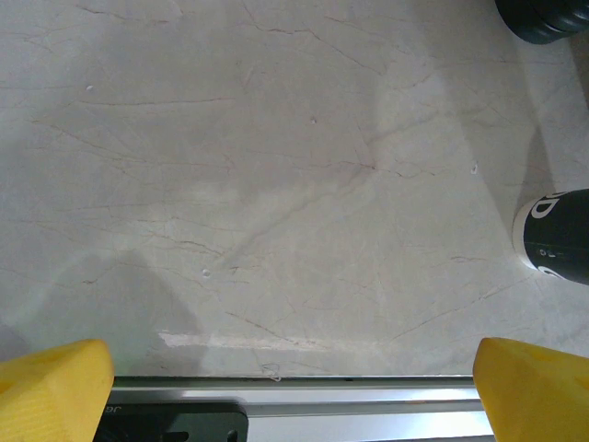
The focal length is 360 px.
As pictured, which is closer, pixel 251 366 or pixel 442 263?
pixel 251 366

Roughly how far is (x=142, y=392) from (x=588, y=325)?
1.219 ft

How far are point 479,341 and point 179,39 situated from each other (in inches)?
12.25

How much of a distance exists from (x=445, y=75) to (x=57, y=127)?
0.267 m

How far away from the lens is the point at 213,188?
22.9 centimetres

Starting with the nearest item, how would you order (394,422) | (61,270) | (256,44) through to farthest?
(61,270) → (256,44) → (394,422)

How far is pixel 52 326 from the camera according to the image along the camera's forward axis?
0.206 metres

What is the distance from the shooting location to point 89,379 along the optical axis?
0.085 m

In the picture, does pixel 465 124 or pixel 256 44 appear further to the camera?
pixel 465 124

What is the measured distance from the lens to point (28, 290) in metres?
0.203

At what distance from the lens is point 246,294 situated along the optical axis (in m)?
0.236

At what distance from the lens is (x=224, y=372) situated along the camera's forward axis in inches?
9.19

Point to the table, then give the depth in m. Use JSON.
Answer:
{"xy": [277, 184], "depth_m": 0.240}

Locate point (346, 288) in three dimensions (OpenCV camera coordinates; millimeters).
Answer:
(40, 47, 255)

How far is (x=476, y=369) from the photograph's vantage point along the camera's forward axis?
0.093m

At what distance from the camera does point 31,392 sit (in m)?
0.067

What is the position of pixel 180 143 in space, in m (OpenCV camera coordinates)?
(-0.067, -0.049, 0.223)

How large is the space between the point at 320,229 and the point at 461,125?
0.140 m
